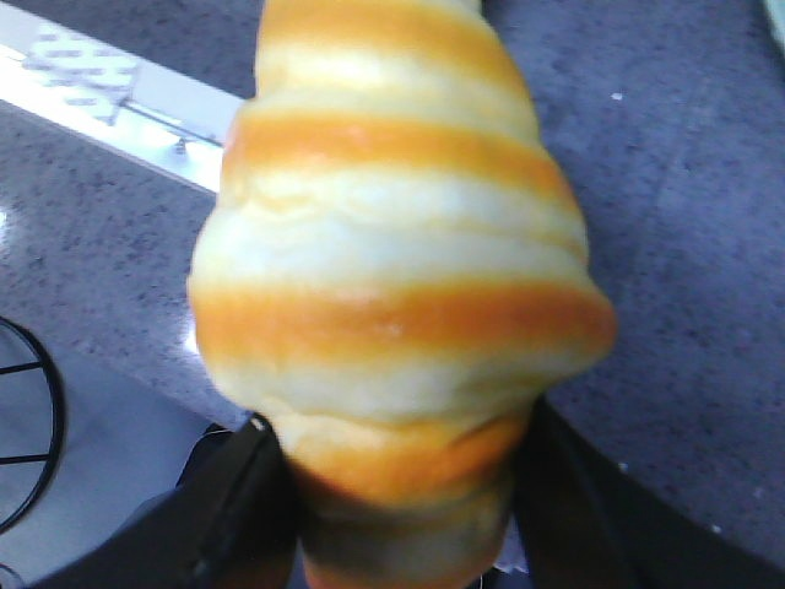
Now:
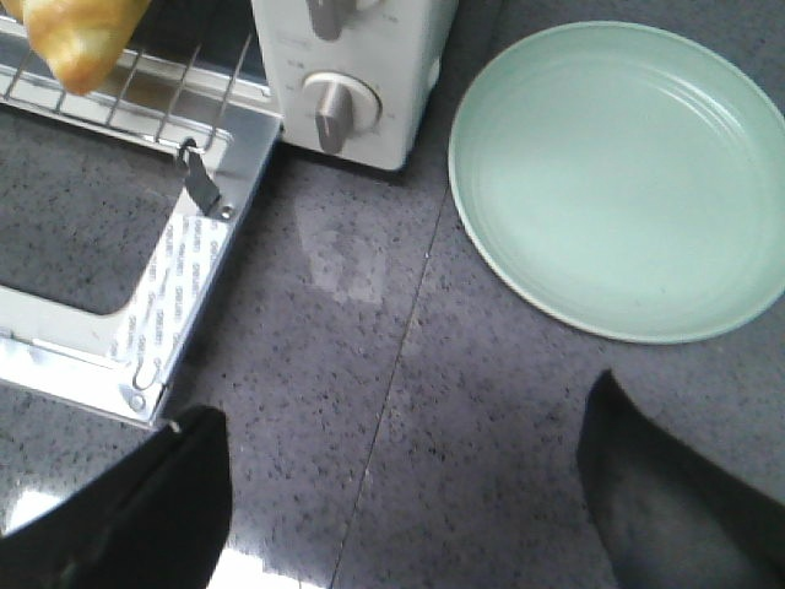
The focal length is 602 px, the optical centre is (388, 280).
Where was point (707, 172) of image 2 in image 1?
out of view
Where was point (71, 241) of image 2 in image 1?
hidden
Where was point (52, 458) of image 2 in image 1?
hidden
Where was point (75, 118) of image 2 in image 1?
out of view
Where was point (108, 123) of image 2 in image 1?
out of view
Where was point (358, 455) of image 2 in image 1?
hidden
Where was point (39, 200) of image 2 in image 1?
out of view
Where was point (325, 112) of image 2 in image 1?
out of view
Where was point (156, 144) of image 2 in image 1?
out of view
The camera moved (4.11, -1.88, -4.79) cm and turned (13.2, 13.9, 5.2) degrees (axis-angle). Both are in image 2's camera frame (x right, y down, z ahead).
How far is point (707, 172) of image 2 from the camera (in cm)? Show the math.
Match in image 1: out of view, so can't triangulate
Depth by eye ≈ 35.5 cm
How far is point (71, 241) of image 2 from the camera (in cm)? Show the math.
Match in image 1: hidden, so can't triangulate
Depth by eye ≈ 32.1 cm
